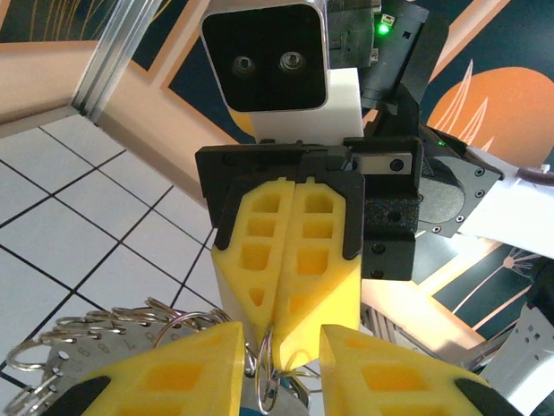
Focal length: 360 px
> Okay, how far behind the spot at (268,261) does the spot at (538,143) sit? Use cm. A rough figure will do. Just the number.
51
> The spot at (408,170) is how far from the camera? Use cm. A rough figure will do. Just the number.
16
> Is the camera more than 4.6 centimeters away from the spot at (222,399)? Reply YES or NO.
YES.
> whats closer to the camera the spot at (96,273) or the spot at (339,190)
spot at (339,190)
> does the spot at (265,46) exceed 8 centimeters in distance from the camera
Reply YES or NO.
YES.
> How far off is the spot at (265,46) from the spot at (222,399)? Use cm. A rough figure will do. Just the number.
11
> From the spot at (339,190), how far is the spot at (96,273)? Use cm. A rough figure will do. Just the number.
37
